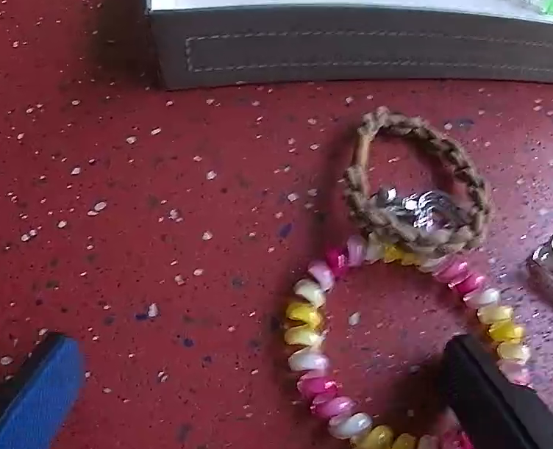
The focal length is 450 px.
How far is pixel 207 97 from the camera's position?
0.164 meters

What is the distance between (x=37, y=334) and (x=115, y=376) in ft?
0.092

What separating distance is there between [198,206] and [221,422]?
0.066 meters

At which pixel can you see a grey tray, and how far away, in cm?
(403, 52), 15.8 cm

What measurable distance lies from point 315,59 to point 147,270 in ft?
0.312

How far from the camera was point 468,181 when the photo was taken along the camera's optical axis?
0.459 feet

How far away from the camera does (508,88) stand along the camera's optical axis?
176 millimetres

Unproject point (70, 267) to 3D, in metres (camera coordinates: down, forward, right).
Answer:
(0.013, 0.129, -0.063)

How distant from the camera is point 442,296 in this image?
128 mm

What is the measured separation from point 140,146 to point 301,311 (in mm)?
82

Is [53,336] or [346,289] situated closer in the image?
[53,336]

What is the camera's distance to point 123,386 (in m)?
0.112

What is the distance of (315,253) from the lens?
0.134 m

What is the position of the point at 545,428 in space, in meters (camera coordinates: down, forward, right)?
(0.040, 0.071, 0.053)

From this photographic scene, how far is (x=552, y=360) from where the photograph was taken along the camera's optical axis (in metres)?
0.118

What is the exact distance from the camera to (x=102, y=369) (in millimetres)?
114

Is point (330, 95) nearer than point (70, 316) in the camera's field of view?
No

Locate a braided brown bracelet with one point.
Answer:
[410, 184]

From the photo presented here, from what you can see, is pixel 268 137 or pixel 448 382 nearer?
pixel 448 382
